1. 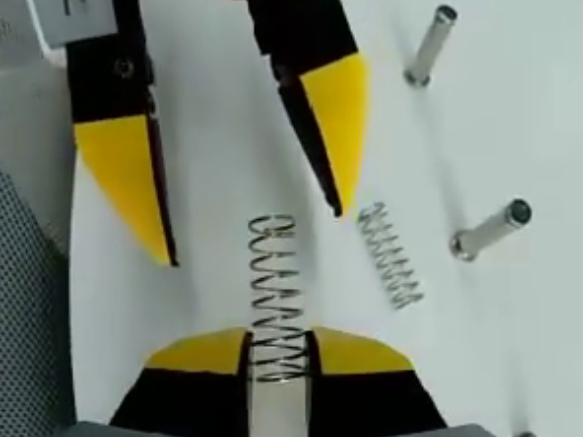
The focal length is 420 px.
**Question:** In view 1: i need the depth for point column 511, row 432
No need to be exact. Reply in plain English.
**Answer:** Roughly 0.17 meters.

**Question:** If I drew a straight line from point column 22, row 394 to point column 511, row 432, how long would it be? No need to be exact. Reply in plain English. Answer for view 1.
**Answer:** I get 0.25 meters.

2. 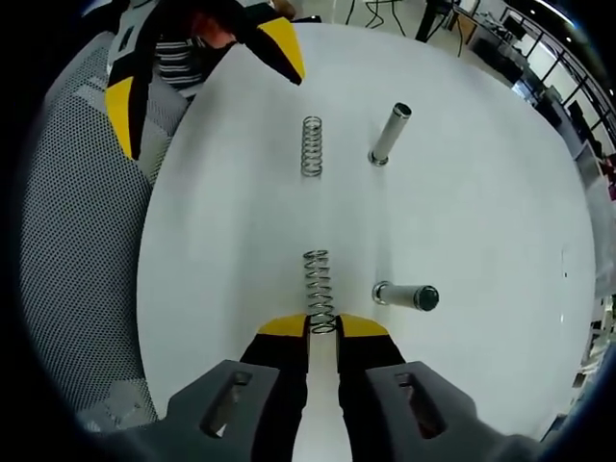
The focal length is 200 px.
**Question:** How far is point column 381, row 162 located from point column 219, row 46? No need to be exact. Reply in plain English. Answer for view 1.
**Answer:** Roughly 0.12 meters.

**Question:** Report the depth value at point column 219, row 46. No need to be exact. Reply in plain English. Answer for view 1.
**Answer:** It's 0.24 meters away.

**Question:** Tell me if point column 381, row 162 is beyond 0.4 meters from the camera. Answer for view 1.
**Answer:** No

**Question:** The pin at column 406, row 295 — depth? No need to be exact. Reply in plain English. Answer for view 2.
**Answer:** Approximately 0.08 meters.

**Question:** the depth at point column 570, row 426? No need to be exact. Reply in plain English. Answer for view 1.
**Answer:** 0.17 meters or so.

